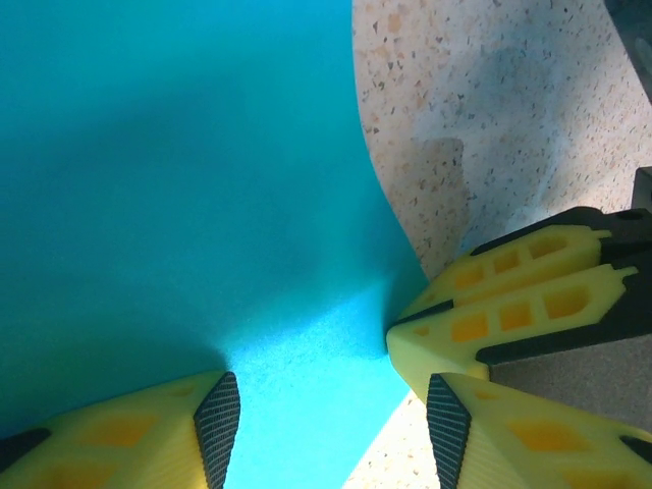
estimated depth of the spot at pixel (37, 377) ... 2.6 inches
the sheet near (174, 183) depth estimate ... 2.8 inches
the spot at pixel (281, 468) minus the spot at pixel (74, 331) depth ... 1.8 inches
estimated 3D distance, the sheet near (174, 183) to the spot at pixel (37, 377) ... 1.6 inches
camera range to the spot at pixel (117, 233) ... 2.7 inches
range to the spot at pixel (154, 262) ... 2.9 inches
the spot at pixel (83, 129) to the spot at pixel (74, 331) dist ... 1.4 inches
estimated depth of the spot at pixel (83, 129) ... 2.4 inches
